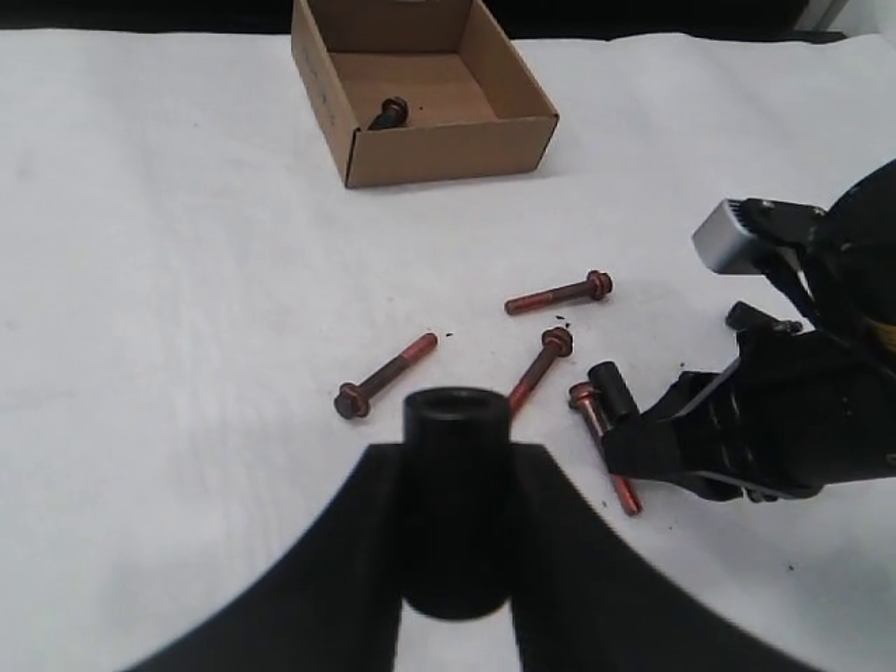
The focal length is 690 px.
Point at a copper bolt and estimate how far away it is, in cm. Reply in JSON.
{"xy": [595, 287], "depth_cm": 44.0}
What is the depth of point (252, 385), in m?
0.352
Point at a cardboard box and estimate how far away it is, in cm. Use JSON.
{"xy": [346, 34], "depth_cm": 53.1}
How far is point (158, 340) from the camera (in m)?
0.355
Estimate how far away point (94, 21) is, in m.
0.510
